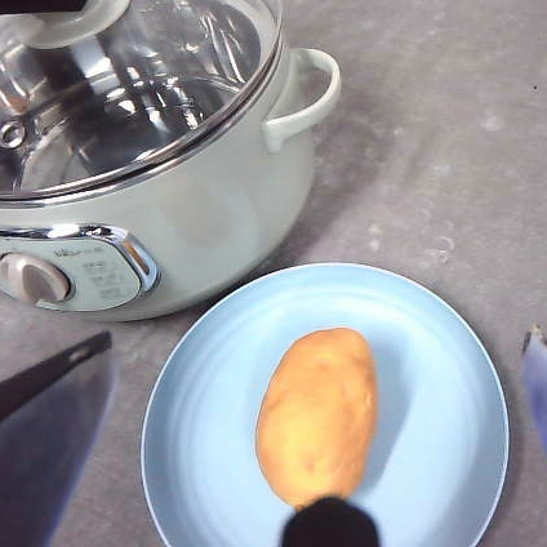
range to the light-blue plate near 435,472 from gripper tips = 0.07 metres.
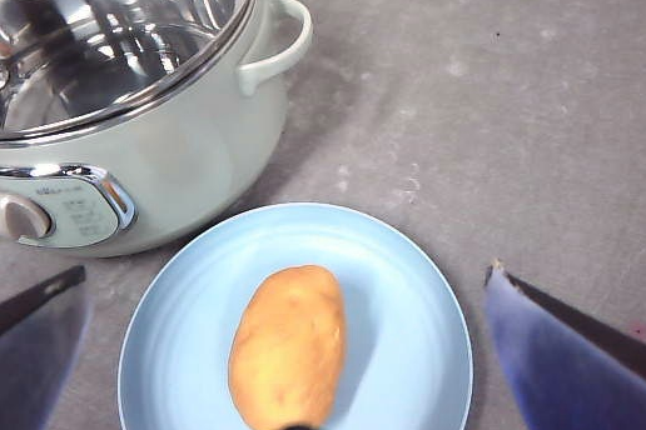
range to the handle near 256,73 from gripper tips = 0.22 metres.
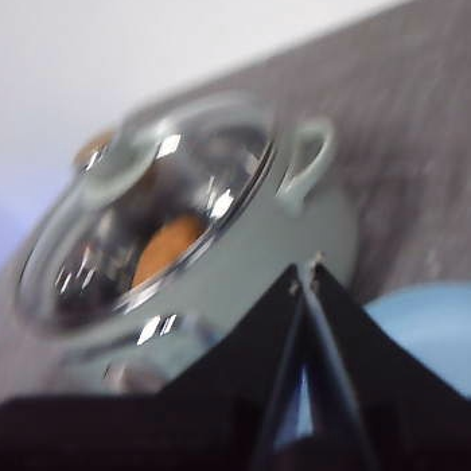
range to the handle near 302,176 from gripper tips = 0.26 metres.
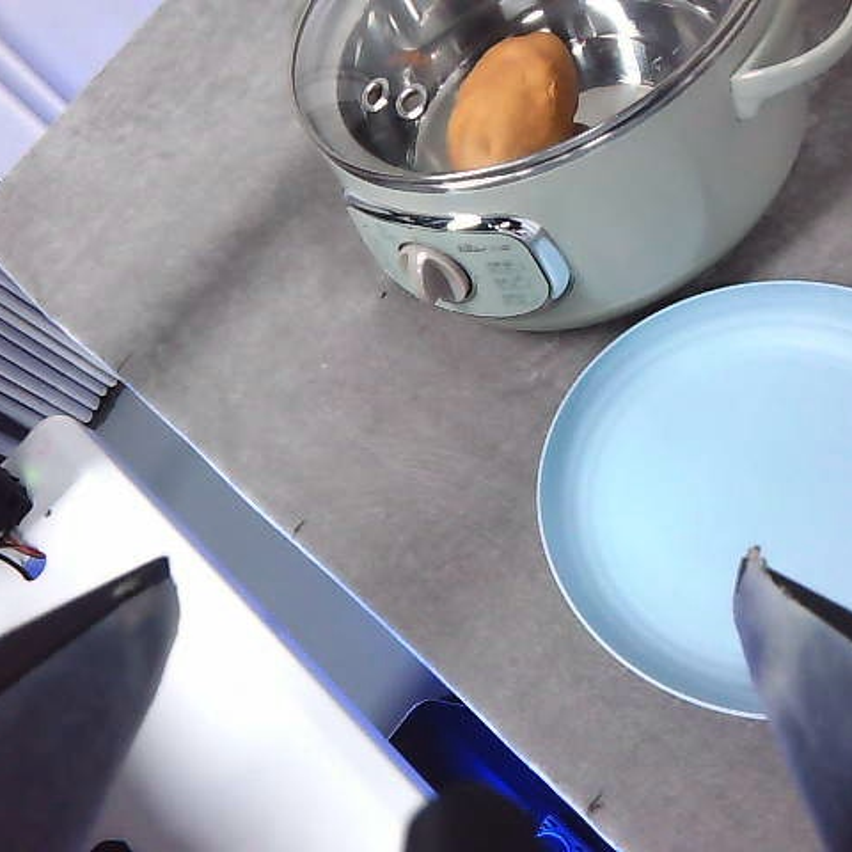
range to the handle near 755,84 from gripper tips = 0.28 metres.
